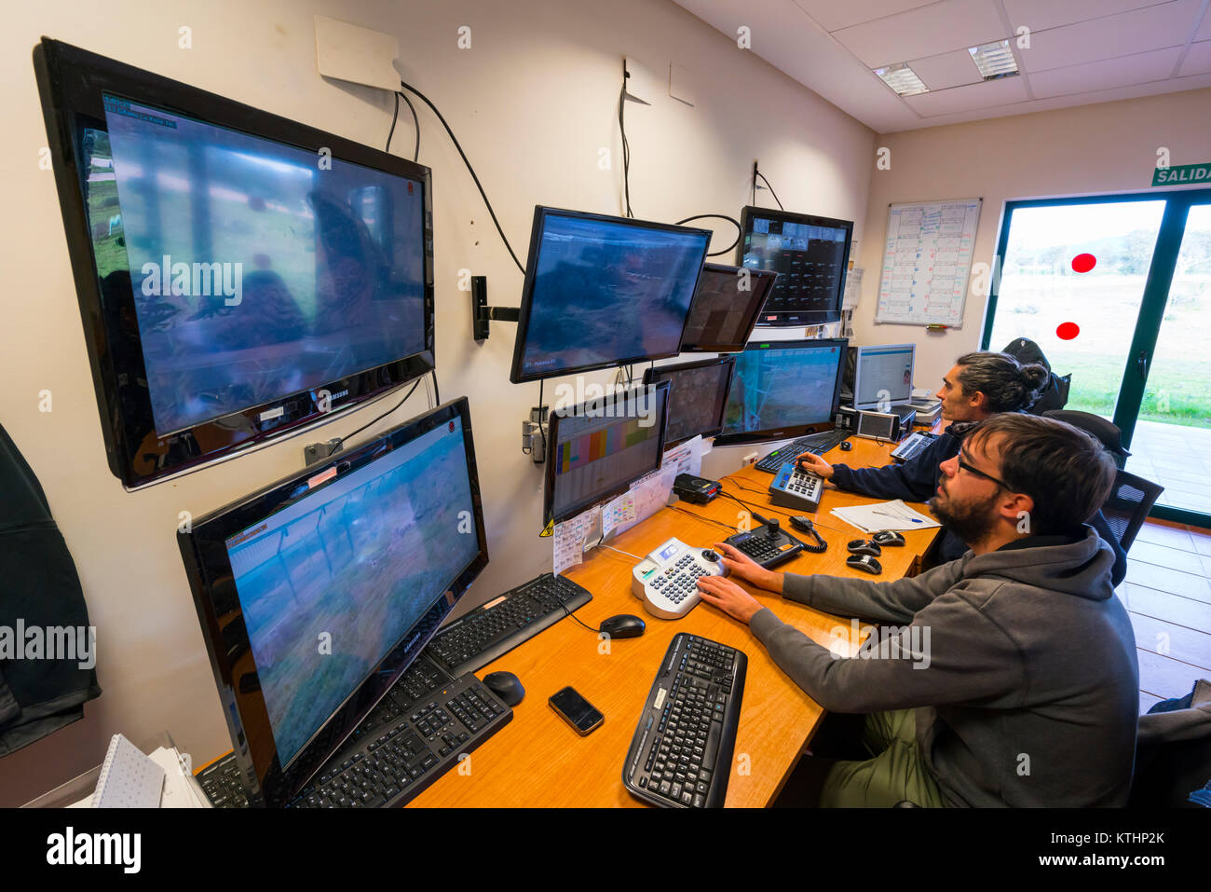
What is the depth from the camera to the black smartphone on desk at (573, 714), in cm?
111.4
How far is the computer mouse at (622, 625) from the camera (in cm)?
136.5
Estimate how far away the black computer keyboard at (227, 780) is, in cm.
90.5
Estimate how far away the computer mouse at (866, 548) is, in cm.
184.6
